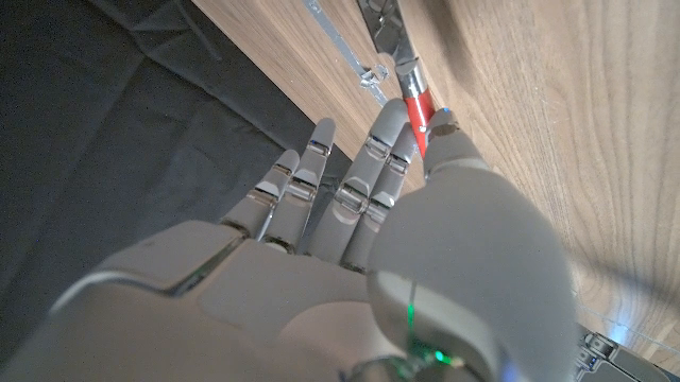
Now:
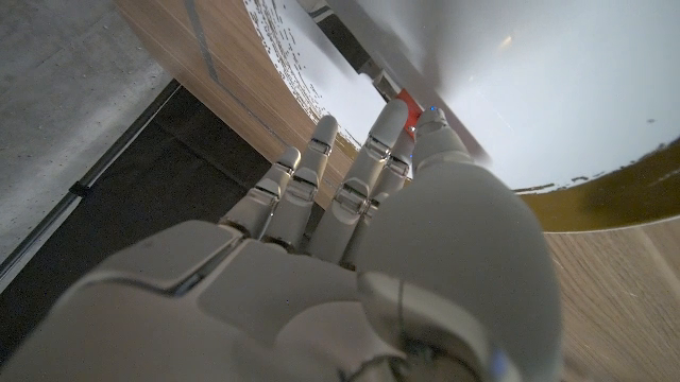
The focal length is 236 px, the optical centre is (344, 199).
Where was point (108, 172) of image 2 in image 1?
out of view
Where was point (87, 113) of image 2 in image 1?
out of view
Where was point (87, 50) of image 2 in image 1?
out of view
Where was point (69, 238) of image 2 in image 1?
out of view
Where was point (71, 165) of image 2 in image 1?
out of view
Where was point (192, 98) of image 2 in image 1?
out of view
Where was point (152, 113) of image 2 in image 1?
out of view
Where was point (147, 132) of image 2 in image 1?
out of view
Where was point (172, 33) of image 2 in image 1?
out of view
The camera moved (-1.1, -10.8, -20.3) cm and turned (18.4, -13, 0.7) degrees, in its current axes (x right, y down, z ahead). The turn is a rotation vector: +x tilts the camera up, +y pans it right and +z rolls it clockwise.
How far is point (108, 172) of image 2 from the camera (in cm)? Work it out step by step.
Same point in image 1: out of view, so can't triangulate
Depth by eye ≈ 57.7 cm
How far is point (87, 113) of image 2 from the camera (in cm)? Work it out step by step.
Same point in image 1: out of view, so can't triangulate
Depth by eye ≈ 51.9 cm
